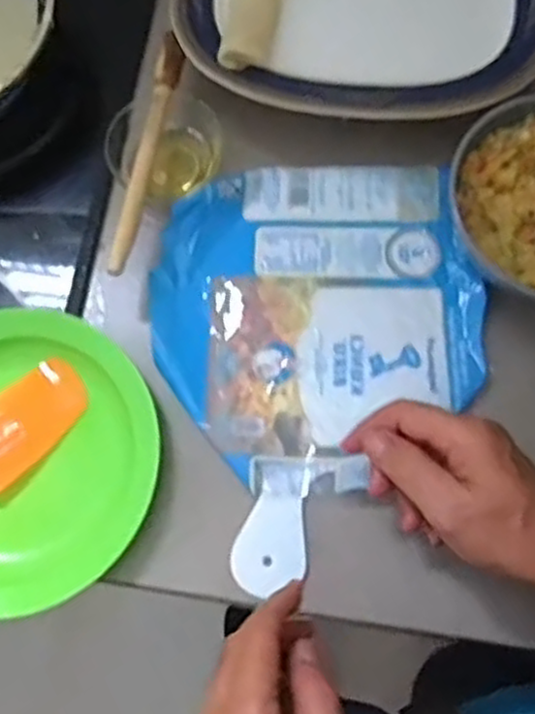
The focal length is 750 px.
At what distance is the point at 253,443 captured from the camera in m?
0.550

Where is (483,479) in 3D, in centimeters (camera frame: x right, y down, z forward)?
(12.3, 6.9, 44.0)

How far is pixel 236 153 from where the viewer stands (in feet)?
1.971

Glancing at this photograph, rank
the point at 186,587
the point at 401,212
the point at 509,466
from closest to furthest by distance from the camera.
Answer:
the point at 509,466
the point at 186,587
the point at 401,212

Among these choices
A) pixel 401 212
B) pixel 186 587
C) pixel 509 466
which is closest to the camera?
pixel 509 466

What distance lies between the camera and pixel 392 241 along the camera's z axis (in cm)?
58.7

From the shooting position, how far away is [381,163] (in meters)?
0.601

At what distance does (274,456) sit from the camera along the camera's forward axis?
54.9 cm

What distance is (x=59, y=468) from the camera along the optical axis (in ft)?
1.808

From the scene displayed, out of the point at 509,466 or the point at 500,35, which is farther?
the point at 500,35

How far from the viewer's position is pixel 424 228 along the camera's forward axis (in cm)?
58.2

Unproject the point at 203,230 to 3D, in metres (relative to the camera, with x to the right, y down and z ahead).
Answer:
(-0.050, -0.099, 0.582)

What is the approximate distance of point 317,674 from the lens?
424mm

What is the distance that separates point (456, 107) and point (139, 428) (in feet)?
1.107

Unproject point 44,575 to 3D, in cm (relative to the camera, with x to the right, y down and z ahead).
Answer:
(-15.0, 14.6, 52.3)

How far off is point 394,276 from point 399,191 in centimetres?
7.1

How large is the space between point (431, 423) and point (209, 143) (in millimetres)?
289

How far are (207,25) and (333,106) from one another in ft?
0.386

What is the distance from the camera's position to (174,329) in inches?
22.42

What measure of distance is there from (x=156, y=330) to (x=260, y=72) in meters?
0.213

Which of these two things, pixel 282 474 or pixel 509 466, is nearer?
pixel 509 466

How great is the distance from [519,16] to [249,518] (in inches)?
16.98
